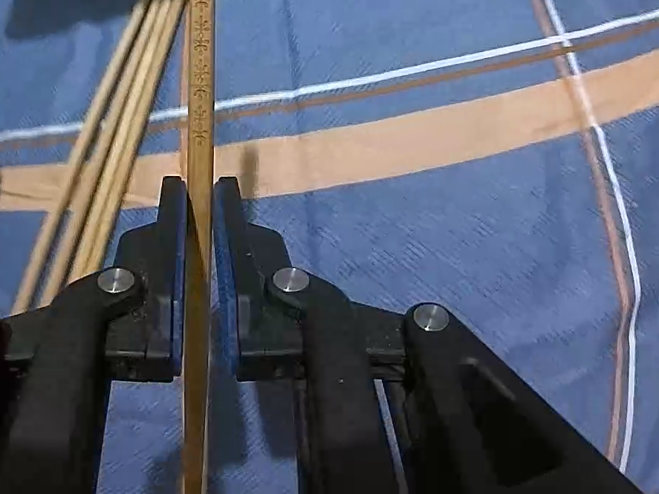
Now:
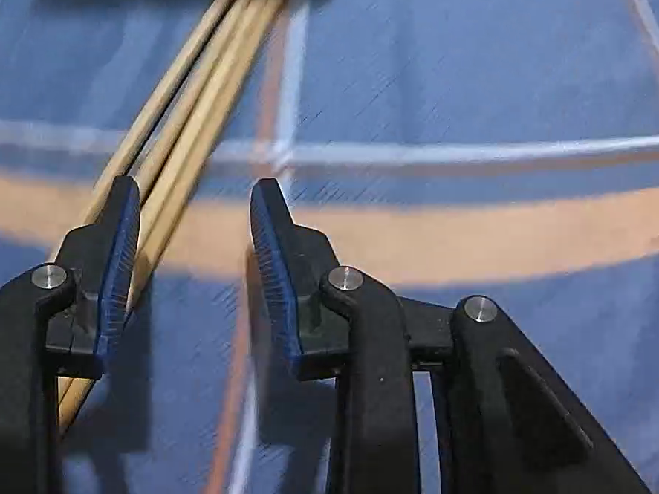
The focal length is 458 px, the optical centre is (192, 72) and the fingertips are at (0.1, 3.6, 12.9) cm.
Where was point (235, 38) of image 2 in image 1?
[155, 31]
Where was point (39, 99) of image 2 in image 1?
[18, 109]
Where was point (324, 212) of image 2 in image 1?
[236, 148]
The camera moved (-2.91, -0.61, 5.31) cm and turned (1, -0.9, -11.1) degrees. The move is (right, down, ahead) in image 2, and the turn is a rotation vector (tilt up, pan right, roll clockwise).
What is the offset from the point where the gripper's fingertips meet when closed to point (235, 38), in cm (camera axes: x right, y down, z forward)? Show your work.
Same point in image 1: (155, 31)
Lens distortion: small
With the camera's turn undone = (155, 31) rotated by (-1, 0.9, 11.1) degrees = (170, 33)
Disparity in x = 170 - 235 = -65 px
Pixels from centre = 170 - 192 = -22 px
Depth = (focal length * move right - pixels from centre * move ahead) / disparity = (458 * (-2.91) - (-22) * 5.31) / (-65) = (-1332.78 - (-116.82)) / (-65) = -1215.96 / (-65) = 18.7 cm
Right of the camera = (x - centre x) * depth / focal length = (235 - 192) * 18.7 / 458 = 1.8 cm
Down from the camera = (y - centre y) * depth / focal length = (38 - 72) * 18.7 / 458 = -1.4 cm
Offset = (right, down, depth) - fingertips = (1.8, -1.4, 18.7) - (0.1, 3.6, 12.9) = (1.7, -5.0, 5.8) cm
Between the fingers? no
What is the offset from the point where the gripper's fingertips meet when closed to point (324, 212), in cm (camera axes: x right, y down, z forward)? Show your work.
Same point in image 1: (236, 148)
Lens distortion: too large to triangulate
Estimated depth ≈ 14.4 cm
Right of the camera ≈ 4.4 cm
Down from the camera ≈ 4.7 cm
Offset = (right, down, depth) - fingertips = (4.4, 4.7, 14.4) - (0.1, 3.6, 12.9) = (4.3, 1.1, 1.5) cm
Between the fingers? maybe
